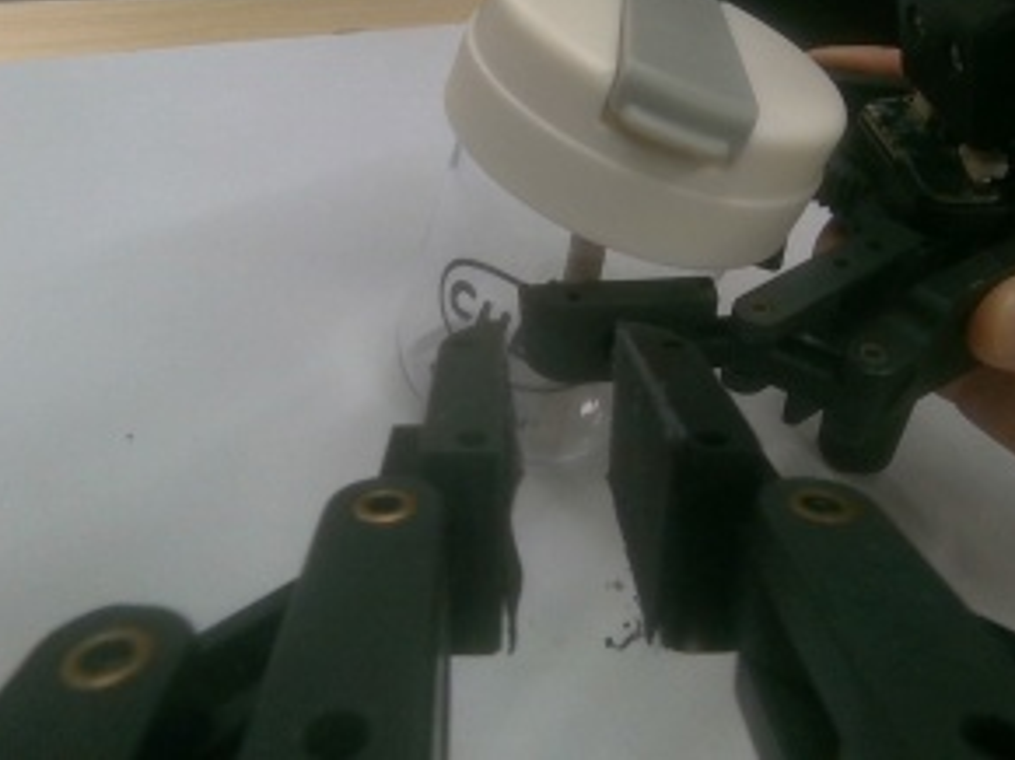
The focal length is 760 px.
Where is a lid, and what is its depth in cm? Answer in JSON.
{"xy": [649, 117], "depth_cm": 12.8}
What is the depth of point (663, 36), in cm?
14.2
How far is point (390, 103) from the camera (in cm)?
35.9
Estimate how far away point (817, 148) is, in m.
0.144
